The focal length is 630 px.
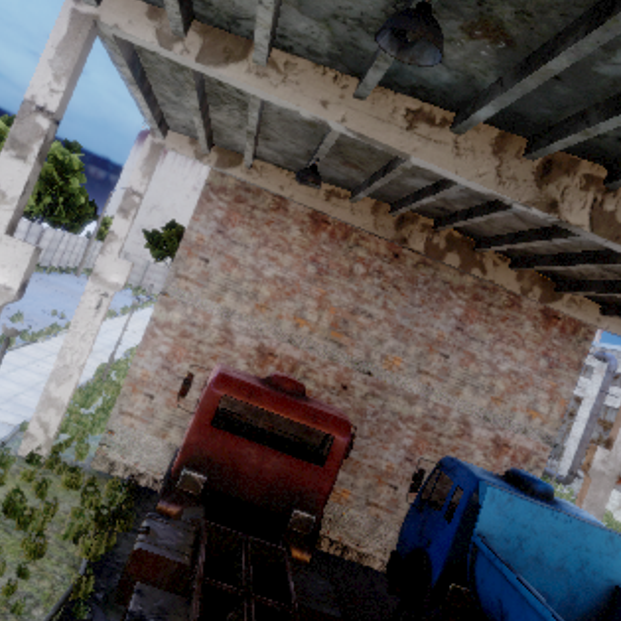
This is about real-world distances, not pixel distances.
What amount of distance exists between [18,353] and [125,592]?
16.3 metres

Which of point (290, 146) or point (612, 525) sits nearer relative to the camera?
point (290, 146)

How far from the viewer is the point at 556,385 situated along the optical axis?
16323mm

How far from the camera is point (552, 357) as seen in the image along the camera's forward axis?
1627 centimetres

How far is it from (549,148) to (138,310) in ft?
161

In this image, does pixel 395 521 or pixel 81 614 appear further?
pixel 395 521

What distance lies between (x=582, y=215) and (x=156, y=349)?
1027 centimetres

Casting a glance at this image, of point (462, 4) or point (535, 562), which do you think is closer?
point (462, 4)

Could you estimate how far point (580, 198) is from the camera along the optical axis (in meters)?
8.00

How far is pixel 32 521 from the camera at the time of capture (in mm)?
11155

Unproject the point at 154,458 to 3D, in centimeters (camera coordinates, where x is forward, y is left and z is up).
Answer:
(1521, 373, -351)

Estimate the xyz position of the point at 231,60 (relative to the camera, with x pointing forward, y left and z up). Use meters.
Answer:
(7.39, 0.94, 3.00)

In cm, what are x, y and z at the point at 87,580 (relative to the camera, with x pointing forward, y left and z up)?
(992, 345, -416)

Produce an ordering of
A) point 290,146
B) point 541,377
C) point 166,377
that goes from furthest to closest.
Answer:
1. point 541,377
2. point 166,377
3. point 290,146

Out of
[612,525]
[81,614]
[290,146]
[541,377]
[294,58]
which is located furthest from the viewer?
[612,525]

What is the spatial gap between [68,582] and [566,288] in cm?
1191

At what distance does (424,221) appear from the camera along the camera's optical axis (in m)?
14.9

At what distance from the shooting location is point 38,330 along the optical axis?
93.1 feet

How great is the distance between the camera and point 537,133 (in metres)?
7.68

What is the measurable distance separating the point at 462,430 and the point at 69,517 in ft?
30.6

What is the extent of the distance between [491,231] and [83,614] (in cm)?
1055

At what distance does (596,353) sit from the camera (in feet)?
157

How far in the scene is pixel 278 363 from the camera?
1545 centimetres
